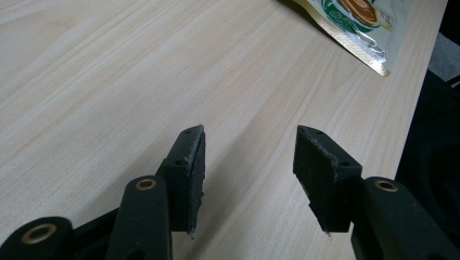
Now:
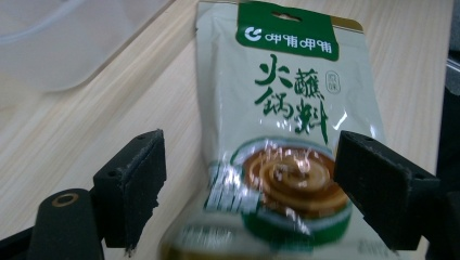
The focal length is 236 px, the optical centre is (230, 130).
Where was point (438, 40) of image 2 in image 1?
[436, 19]
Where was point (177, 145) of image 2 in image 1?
[261, 26]
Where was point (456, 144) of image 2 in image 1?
[435, 106]
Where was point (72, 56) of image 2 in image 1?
out of view
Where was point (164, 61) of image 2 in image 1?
out of view
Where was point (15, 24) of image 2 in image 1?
out of view
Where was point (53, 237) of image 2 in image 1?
on the gripper
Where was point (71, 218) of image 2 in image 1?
on the gripper
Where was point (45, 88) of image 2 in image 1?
out of view
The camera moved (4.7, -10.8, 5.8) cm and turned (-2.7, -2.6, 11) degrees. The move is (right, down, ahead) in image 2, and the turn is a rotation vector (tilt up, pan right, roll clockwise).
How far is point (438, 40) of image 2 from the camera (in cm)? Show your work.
Same point in image 1: (436, 19)
Lens distortion: small
With the camera's turn undone = (436, 19) rotated by (2.7, 2.6, -11) degrees = (434, -41)
Disparity in y = -41 - 40 = -81 px
Pixels from centre = -41 - 130 = -171 px
Depth = (focal length * move down - pixels from centre * move ahead) / disparity = (236 * (-10.8) - (-171) * 5.8) / (-81) = (-2548.8 - (-991.8)) / (-81) = -1557 / (-81) = 19.2 cm
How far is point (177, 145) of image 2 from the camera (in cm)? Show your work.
Same point in image 1: (261, 26)
Lens distortion: small
With the camera's turn undone = (261, 26) rotated by (2.7, 2.6, -11) degrees = (251, 7)
Disparity in y = 7 - 145 = -138 px
Pixels from centre = 7 - 130 = -123 px
Depth = (focal length * move down - pixels from centre * move ahead) / disparity = (236 * (-10.8) - (-123) * 5.8) / (-138) = (-2548.8 - (-713.4)) / (-138) = -1835.4 / (-138) = 13.3 cm
